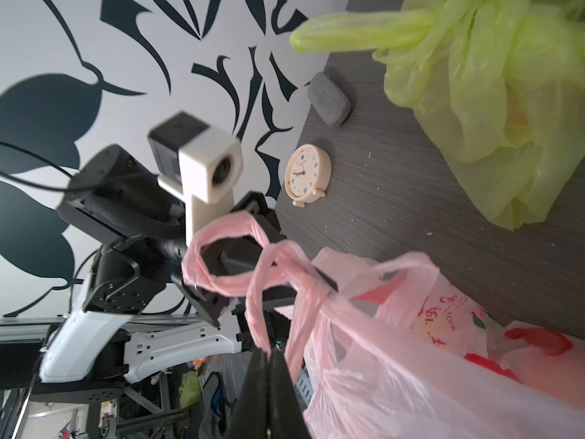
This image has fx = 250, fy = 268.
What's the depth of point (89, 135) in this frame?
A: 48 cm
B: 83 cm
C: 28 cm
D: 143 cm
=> A
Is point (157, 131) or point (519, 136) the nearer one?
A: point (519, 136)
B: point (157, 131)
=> B
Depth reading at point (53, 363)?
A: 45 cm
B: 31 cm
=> B
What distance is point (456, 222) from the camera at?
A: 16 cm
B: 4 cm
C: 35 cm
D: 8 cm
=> C
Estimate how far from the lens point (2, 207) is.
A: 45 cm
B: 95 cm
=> A
